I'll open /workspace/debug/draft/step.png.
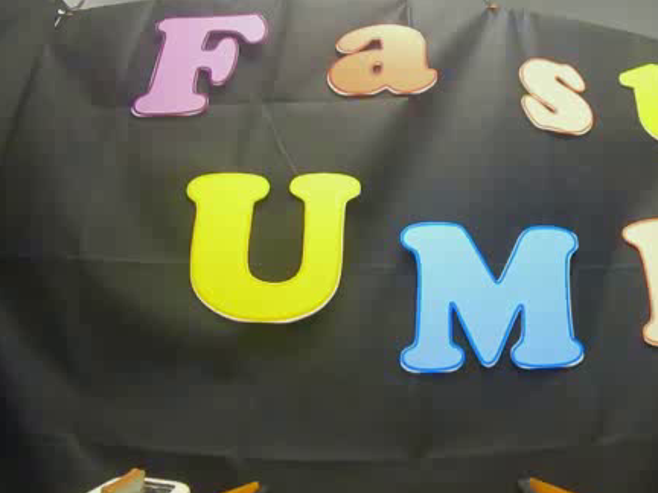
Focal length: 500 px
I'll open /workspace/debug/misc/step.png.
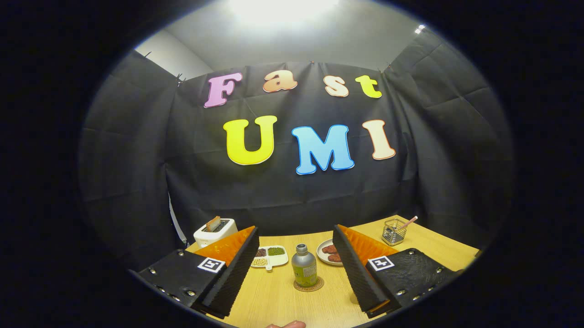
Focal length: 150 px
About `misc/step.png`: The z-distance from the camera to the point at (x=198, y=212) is 72.1 cm.
